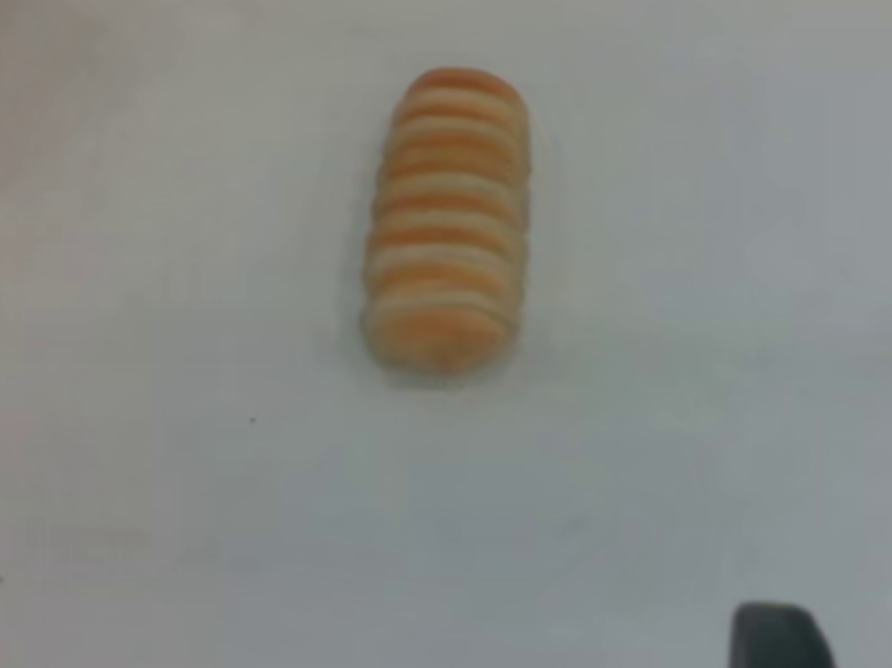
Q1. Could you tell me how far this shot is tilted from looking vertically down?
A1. 33°.

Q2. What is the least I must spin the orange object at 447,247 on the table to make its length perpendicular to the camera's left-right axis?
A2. 4°.

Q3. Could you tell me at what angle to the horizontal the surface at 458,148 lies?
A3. 2°.

